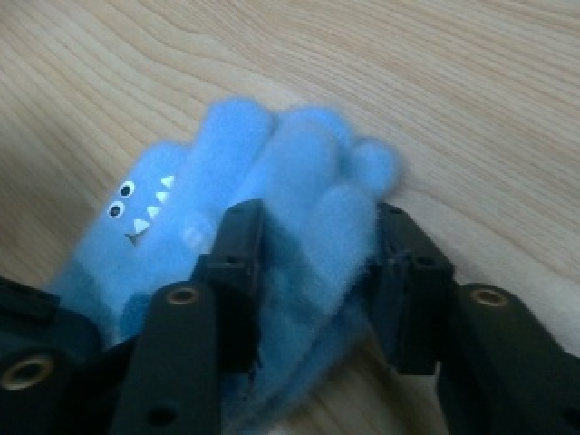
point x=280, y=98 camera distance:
13.9 cm
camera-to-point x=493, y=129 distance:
12.1 cm
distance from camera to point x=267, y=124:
9.9 cm
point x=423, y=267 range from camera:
7.0 cm
